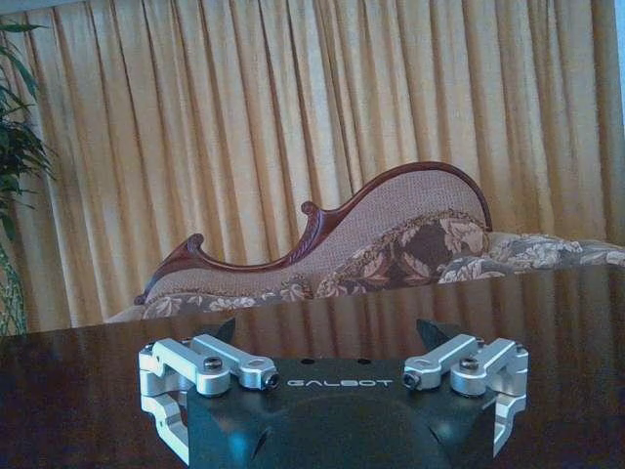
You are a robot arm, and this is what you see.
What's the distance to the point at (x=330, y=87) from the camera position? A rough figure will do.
7 feet
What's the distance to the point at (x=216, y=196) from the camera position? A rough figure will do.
8 feet
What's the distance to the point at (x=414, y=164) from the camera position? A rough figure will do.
6 feet
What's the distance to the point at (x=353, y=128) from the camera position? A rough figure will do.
7 feet
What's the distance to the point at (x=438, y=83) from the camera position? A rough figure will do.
7 feet
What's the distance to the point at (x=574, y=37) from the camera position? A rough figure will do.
7 feet
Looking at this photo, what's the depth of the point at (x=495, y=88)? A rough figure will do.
7 feet
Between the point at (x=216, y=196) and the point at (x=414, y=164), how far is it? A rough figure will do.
4 feet
